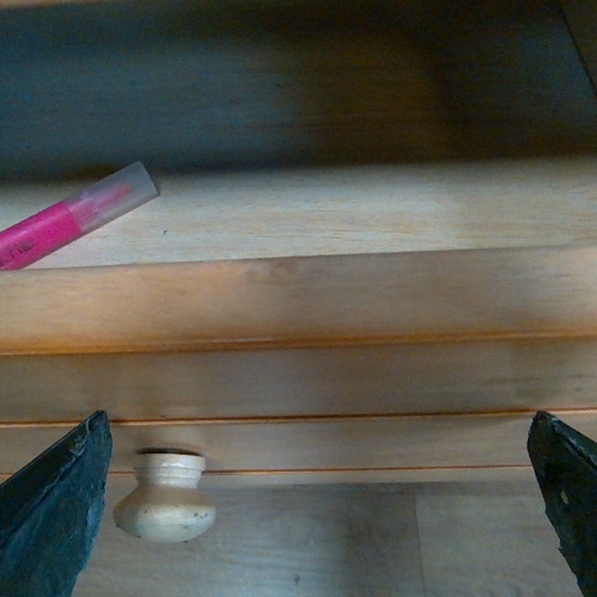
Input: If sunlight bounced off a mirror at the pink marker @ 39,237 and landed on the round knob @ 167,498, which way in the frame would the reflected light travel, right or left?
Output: right
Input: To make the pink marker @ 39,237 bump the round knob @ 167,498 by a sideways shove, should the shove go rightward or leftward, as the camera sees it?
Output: rightward
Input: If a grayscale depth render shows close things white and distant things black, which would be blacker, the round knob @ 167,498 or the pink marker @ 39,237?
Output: the pink marker
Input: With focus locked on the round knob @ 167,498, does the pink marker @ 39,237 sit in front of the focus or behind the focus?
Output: behind the focus
